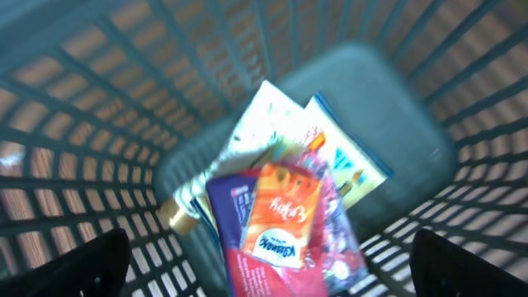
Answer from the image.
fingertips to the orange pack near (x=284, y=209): 13.0 centimetres
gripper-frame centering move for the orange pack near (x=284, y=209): 1.6 centimetres right and 7.1 centimetres down
